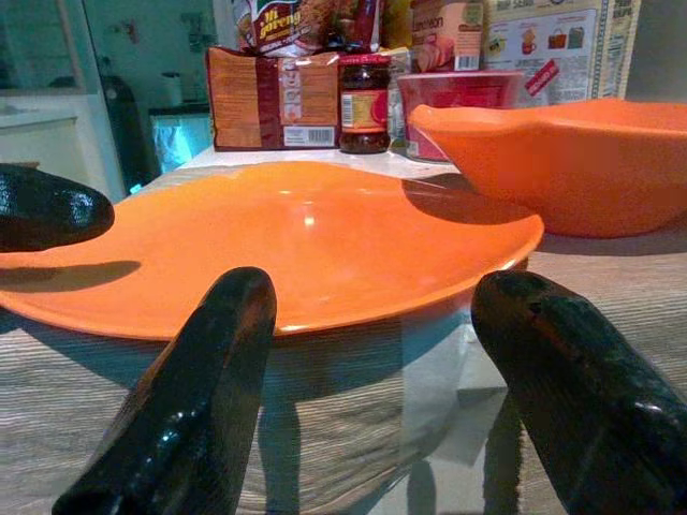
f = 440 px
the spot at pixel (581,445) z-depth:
66 mm
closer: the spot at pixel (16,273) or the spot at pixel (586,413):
the spot at pixel (586,413)
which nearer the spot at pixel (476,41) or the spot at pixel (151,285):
the spot at pixel (151,285)
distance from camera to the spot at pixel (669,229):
228 mm
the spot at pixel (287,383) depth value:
159 mm
